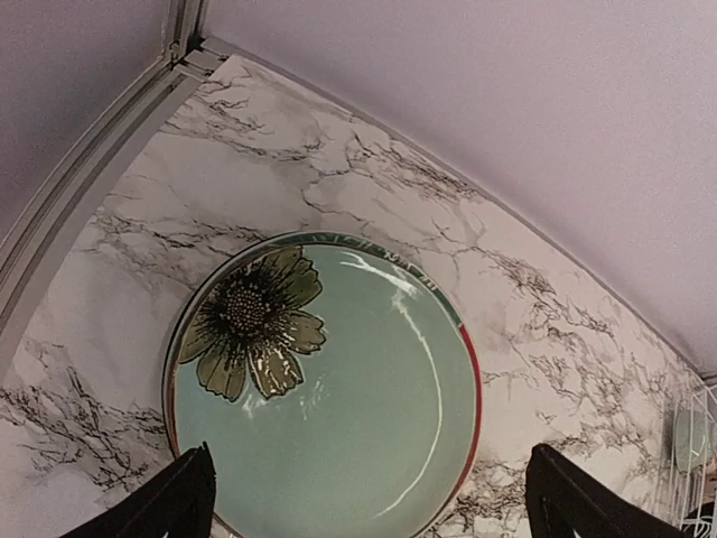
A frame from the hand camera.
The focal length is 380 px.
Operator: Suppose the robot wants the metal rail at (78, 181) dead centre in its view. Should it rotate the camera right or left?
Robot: left
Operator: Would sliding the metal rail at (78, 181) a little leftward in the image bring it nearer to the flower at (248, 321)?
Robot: no
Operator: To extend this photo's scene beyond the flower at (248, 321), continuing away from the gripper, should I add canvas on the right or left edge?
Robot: left
